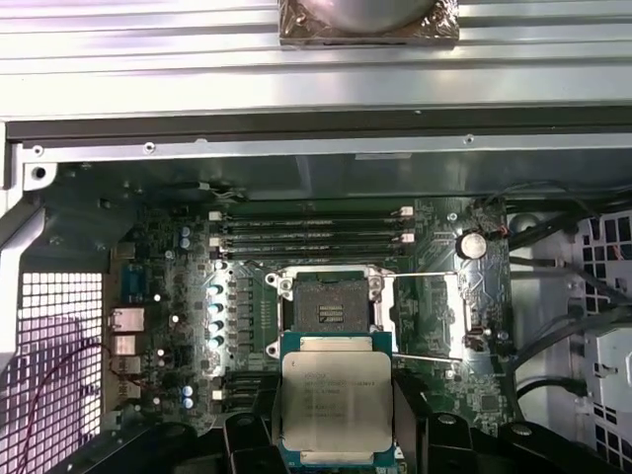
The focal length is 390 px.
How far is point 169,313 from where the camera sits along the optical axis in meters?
0.312

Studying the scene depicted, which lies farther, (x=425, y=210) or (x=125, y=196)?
(x=425, y=210)

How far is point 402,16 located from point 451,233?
189 mm

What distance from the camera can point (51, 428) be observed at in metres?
0.223

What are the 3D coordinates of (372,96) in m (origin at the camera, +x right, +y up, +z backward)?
(0.053, 0.129, -0.349)

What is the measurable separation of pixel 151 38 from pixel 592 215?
15.92 inches

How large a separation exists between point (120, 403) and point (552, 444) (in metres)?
0.292

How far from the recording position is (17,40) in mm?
357

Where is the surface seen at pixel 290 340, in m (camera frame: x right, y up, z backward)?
(-0.009, -0.039, -0.156)

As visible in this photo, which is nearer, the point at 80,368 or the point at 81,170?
the point at 81,170

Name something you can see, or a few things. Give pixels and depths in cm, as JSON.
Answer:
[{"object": "green board", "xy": [159, 286], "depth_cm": 31.4}, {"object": "coin battery", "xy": [473, 244], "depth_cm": 30.7}]

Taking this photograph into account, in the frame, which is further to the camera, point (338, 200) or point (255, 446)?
point (338, 200)

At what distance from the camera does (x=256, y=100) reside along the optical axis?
35.0 cm

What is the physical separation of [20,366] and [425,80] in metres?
0.358

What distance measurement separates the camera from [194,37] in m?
0.355

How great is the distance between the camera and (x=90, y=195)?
22.0 cm

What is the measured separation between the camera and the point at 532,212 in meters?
0.330

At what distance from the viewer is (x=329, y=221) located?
31.5 cm
